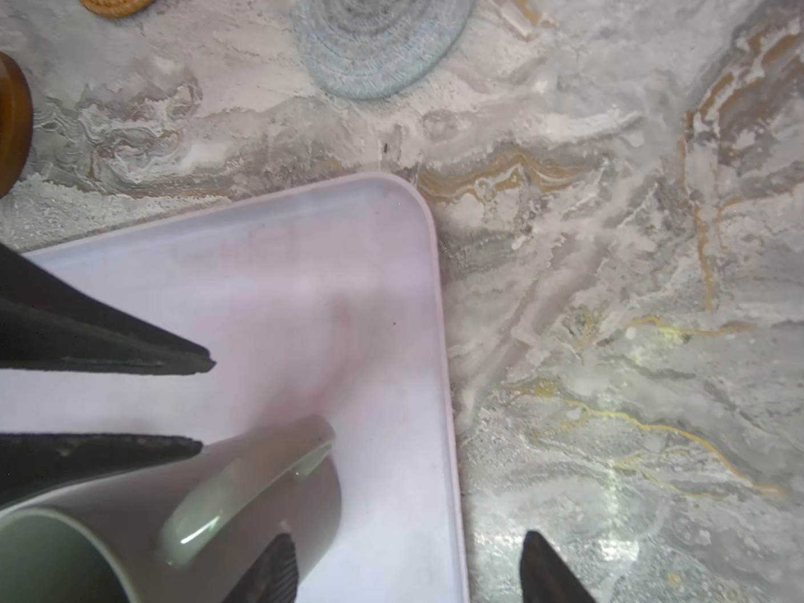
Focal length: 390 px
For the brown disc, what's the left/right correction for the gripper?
Seen from the wrist camera, the brown disc is offset from the fingertips by 11.1 in to the left.
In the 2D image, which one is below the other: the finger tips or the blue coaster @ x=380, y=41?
In the 2D image, the finger tips are below the blue coaster @ x=380, y=41.
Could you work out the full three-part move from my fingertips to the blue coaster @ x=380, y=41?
For the jaws to reach the blue coaster, they need to travel 0.5 in to the left, 5.0 in up and 7.1 in forward.
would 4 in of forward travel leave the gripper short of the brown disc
yes
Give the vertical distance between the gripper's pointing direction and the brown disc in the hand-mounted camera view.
The gripper-frame vertical offset from the gripper line to the brown disc comes out to 3.7 in up.
